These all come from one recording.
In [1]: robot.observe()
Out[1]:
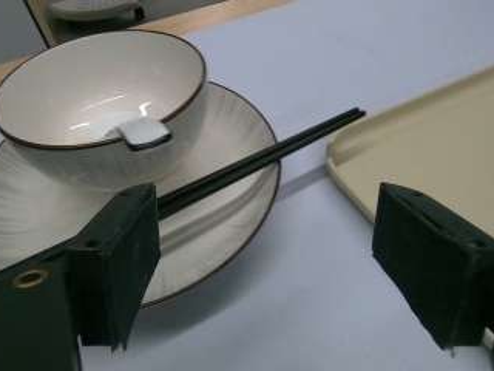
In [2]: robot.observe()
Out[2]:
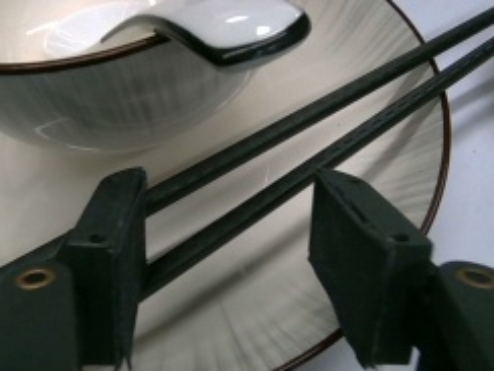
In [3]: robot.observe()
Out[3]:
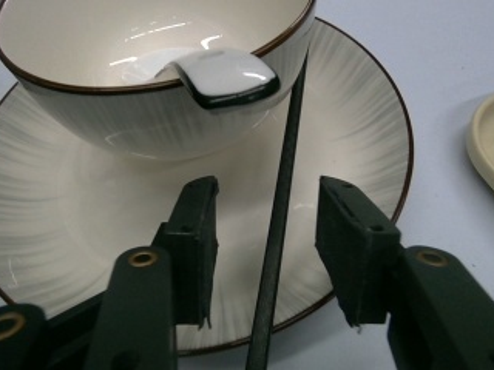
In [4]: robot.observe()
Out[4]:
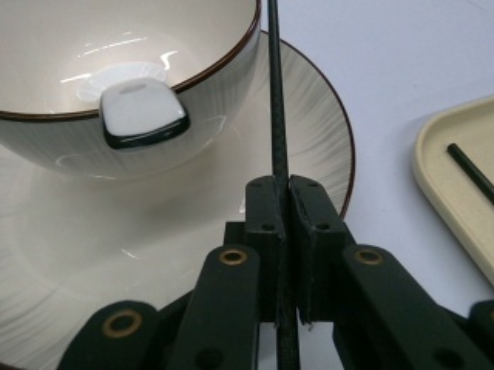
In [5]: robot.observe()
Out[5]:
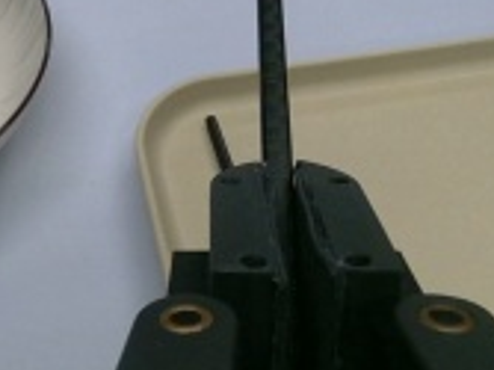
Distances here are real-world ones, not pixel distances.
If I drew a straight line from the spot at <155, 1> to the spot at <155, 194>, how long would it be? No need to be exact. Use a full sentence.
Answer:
The actual distance between the spot at <155, 1> and the spot at <155, 194> is close to 12 cm.
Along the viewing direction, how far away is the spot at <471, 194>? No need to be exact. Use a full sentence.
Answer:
From the lens, the spot at <471, 194> is about 24 cm away.
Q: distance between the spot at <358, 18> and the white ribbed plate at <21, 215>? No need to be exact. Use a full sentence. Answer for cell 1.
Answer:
The straight-line distance between the spot at <358, 18> and the white ribbed plate at <21, 215> is 37 cm.
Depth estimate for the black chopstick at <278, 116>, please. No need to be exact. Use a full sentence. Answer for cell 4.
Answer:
The black chopstick at <278, 116> has a depth from the camera of 12 cm.
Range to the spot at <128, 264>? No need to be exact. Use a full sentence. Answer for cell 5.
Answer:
The z-distance from the camera to the spot at <128, 264> is 21 cm.
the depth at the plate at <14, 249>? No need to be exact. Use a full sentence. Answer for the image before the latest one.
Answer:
The camera is separated from the plate at <14, 249> by 14 cm.
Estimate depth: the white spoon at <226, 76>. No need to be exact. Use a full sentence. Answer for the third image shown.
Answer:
Measured from the camera, the white spoon at <226, 76> is 7 cm away.
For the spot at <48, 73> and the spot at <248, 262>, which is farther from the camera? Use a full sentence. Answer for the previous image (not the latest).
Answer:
Between the spot at <48, 73> and the spot at <248, 262>, the object deeper in the scene is the spot at <48, 73>.
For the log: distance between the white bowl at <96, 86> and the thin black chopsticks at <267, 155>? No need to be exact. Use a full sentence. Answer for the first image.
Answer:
From the white bowl at <96, 86> to the thin black chopsticks at <267, 155> it is 12 cm.
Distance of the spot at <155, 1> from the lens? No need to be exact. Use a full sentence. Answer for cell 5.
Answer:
The spot at <155, 1> has a depth from the camera of 30 cm.
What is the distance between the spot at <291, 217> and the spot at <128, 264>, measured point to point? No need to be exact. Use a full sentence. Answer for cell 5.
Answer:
The real-world distance between the spot at <291, 217> and the spot at <128, 264> is approximately 13 cm.
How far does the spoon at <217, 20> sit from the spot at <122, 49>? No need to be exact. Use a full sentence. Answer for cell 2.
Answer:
The real-world distance between the spot at <122, 49> and the spoon at <217, 20> is approximately 3 cm.
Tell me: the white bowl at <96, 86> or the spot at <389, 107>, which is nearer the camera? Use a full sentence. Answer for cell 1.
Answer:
Looking at the white bowl at <96, 86> and the spot at <389, 107>, the camera sits closer to the white bowl at <96, 86>.
